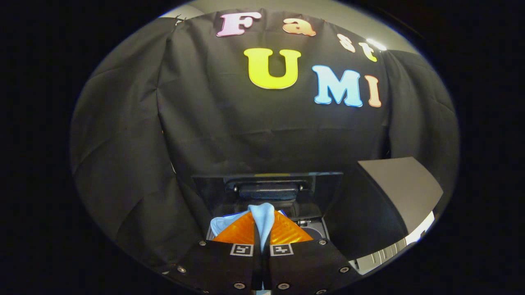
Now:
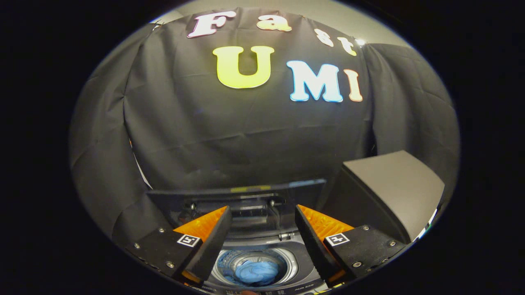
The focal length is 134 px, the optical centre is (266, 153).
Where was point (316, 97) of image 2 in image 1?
[338, 101]
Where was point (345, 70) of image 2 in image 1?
[366, 76]
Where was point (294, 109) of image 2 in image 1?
[317, 111]
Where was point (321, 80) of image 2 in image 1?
[343, 85]
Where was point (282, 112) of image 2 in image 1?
[307, 113]
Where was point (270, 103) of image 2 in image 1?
[296, 104]
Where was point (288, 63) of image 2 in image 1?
[313, 67]
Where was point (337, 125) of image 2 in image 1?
[355, 128]
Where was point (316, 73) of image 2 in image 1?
[338, 79]
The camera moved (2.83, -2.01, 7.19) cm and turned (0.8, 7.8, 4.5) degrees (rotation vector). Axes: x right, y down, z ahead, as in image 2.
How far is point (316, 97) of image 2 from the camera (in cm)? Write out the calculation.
Match in image 1: (338, 101)
Lens distortion: too large to triangulate
Depth by eye ≈ 69.9 cm
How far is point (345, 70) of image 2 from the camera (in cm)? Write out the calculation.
Match in image 1: (366, 76)
Lens distortion: too large to triangulate
Depth by eye ≈ 64.7 cm
